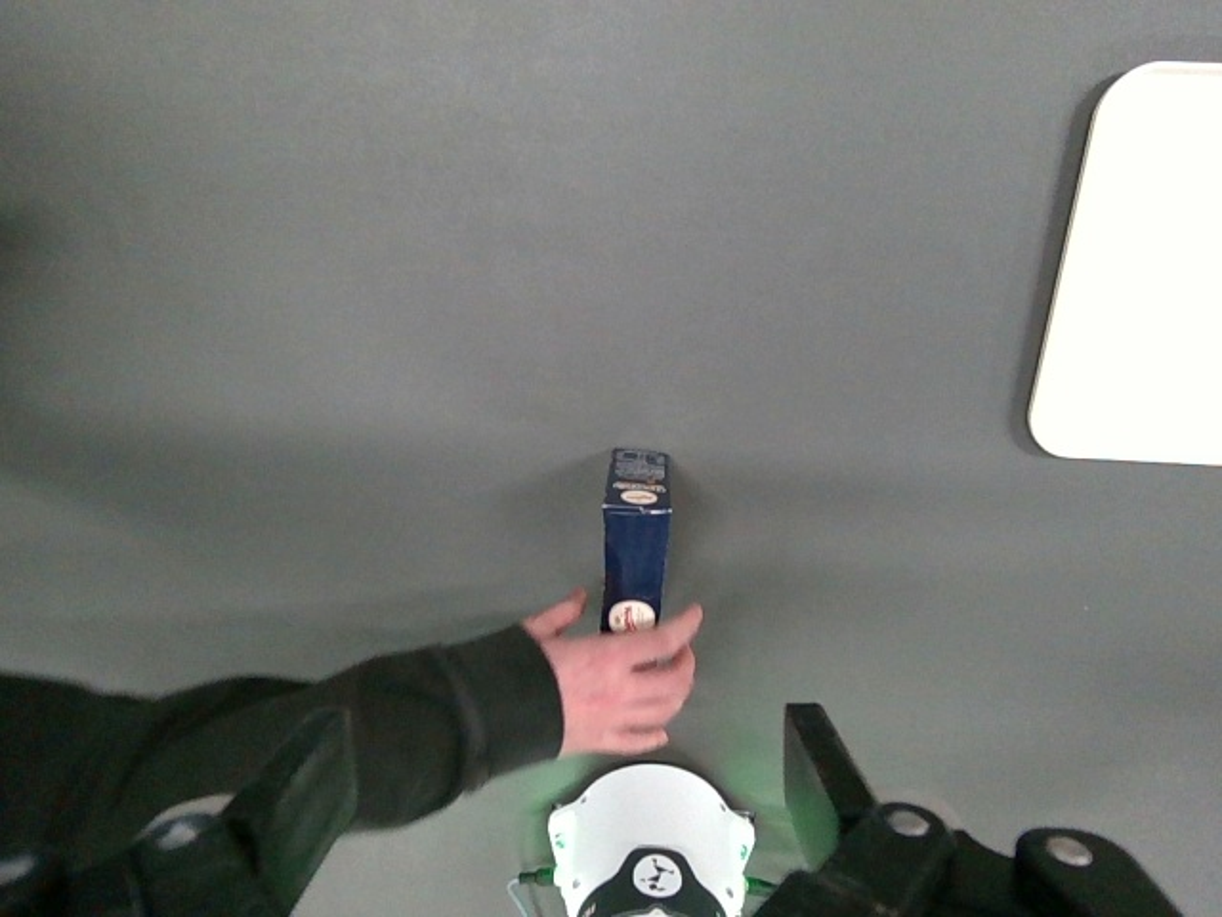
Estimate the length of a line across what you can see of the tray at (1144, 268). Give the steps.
Physical size ≈ 25.5 cm
Edges: (1123, 75), (1123, 461)
Apparent size = 461 − 75 = 386 px
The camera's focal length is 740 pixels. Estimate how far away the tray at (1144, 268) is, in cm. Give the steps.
Depth = focal length × physical size ÷ apparent size = 740 × 25.5 ÷ 386 = 48.9 cm
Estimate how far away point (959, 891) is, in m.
0.097
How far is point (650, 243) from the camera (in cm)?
47.9
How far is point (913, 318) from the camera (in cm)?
49.9
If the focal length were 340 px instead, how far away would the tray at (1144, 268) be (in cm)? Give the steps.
Depth = focal length × physical size ÷ apparent size = 340 × 25.5 ÷ 386 = 22.5 cm
